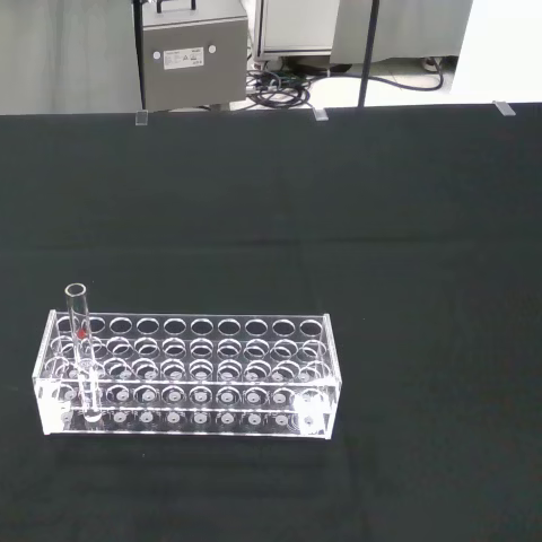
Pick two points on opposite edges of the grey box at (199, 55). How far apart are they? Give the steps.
True size ≈ 30.1 cm
Endpoints: (142, 55), (245, 55)
Size in the image = 245 − 142 = 103 px
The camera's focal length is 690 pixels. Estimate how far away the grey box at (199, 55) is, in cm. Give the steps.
Depth = focal length × true size ÷ size in the image = 690 × 30.1 ÷ 103 = 201.6 cm
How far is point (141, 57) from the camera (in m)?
1.96
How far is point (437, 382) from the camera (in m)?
0.65
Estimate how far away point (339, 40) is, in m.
2.56
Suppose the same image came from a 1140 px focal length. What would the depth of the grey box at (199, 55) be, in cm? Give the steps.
Depth = focal length × true size ÷ size in the image = 1140 × 30.1 ÷ 103 = 333.1 cm
